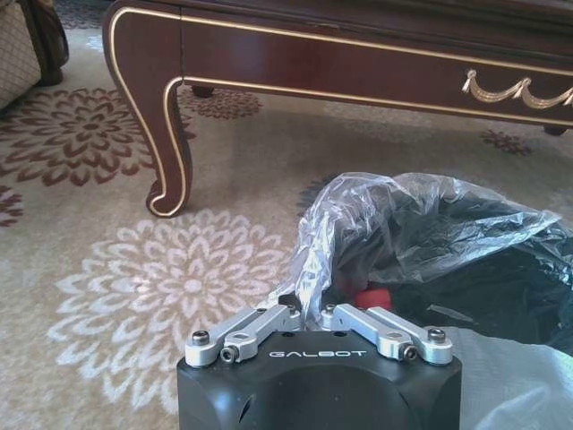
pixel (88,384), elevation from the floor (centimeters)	0.0
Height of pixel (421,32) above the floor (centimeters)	42.4
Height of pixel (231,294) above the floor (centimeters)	0.0
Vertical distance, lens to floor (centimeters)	52.6
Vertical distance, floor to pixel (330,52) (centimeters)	37.5
